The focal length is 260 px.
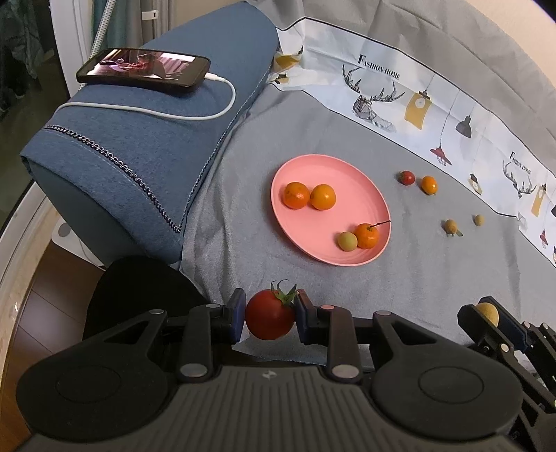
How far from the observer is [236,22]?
389 mm

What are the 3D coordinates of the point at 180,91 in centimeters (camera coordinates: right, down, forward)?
(-9.9, -15.3, 23.7)

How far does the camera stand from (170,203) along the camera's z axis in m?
0.255

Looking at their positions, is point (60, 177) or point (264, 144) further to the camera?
point (264, 144)

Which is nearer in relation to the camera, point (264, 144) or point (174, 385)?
point (174, 385)

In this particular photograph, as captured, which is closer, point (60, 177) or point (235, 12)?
point (60, 177)

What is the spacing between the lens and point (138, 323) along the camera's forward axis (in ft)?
0.279

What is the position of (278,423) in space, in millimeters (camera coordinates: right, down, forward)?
(2, 39, 43)

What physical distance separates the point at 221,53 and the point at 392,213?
40.0cm

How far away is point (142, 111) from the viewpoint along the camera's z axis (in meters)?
0.214

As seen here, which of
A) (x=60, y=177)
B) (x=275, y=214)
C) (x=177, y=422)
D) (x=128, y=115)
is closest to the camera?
(x=177, y=422)

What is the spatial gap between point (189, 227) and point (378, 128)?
503 millimetres

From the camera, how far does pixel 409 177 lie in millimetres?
469

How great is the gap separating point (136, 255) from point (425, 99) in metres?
0.772

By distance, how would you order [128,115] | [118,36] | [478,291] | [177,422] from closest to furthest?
[177,422], [128,115], [478,291], [118,36]

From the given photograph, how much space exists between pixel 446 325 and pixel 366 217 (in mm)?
240

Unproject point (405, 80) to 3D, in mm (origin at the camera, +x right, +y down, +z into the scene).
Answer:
(365, -417, 545)

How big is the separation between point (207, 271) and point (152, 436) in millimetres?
274

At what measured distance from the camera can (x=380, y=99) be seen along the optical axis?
59.4cm

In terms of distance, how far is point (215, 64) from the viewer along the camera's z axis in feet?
0.998

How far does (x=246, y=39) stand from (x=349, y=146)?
29.9 centimetres

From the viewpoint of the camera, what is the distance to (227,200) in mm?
355

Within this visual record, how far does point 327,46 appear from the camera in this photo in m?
0.542
